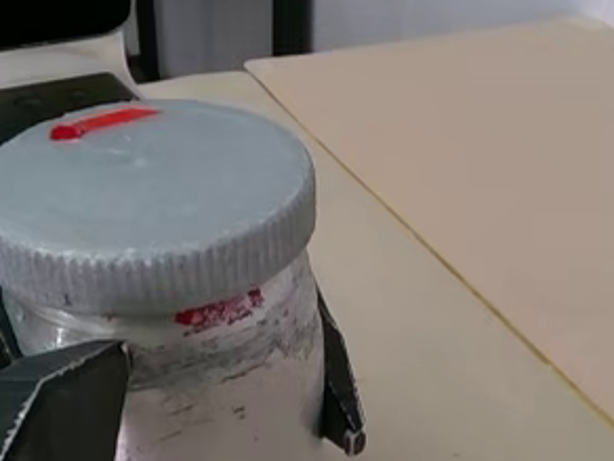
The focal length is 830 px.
point (55, 76) camera depth (millimeters) = 182
point (62, 247) camera depth (millimeters) = 107
nearer to lens (point (469, 312) / point (101, 424)) = point (101, 424)
point (38, 43) vs point (255, 331) nearer = point (255, 331)
